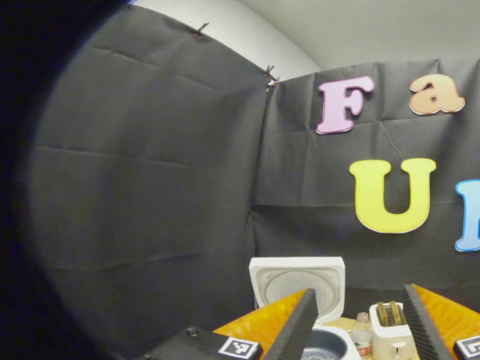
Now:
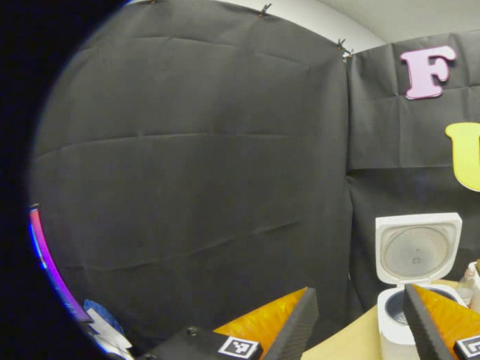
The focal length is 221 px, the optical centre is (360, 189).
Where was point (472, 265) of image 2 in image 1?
[373, 308]
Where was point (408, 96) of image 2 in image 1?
[318, 130]
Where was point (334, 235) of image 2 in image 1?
[235, 271]
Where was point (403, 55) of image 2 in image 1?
[322, 86]
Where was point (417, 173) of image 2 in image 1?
[319, 212]
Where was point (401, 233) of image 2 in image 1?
[277, 275]
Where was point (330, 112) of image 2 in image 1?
[240, 143]
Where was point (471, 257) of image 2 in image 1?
[374, 299]
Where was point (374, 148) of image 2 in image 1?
[279, 183]
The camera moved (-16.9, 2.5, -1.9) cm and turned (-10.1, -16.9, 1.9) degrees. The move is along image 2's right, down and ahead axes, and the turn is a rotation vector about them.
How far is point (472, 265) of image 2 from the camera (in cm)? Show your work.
Match in image 1: (373, 308)
Lens distortion: too large to triangulate
Depth by eye ≈ 76.8 cm
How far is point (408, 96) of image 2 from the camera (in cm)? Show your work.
Match in image 1: (318, 130)
Lens distortion: too large to triangulate
Depth by eye ≈ 106.6 cm
